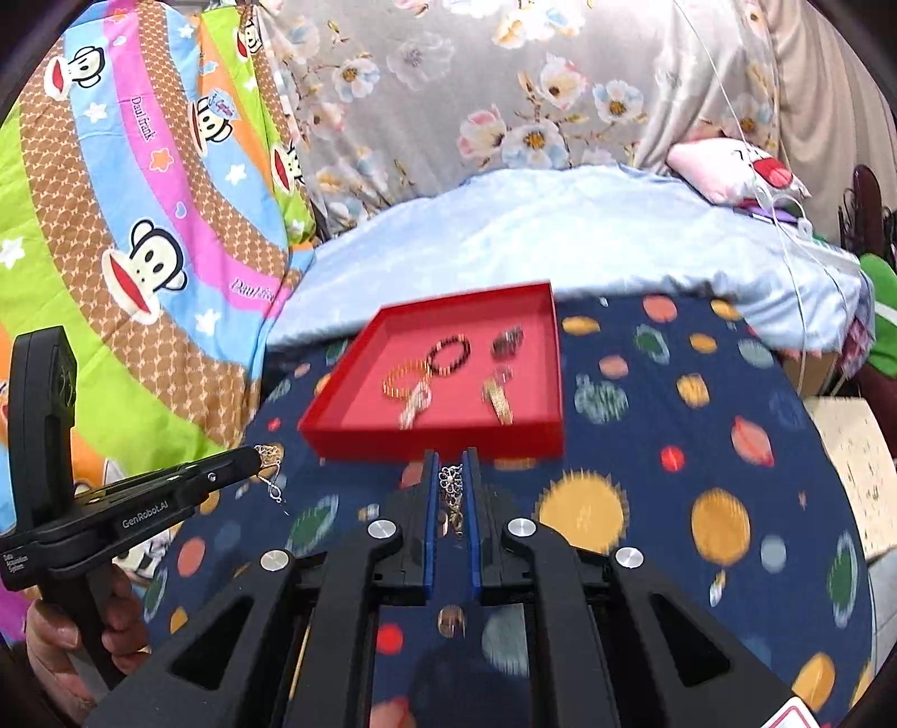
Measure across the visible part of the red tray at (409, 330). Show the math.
Physical size: about 25.2 cm
Edge pixels: (329, 379), (559, 369)
Size in the image = sqrt((559 - 329)^2 + (379 - 369)^2) = 230 px
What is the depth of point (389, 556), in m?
0.075
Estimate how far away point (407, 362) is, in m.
0.445
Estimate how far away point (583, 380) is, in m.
0.330
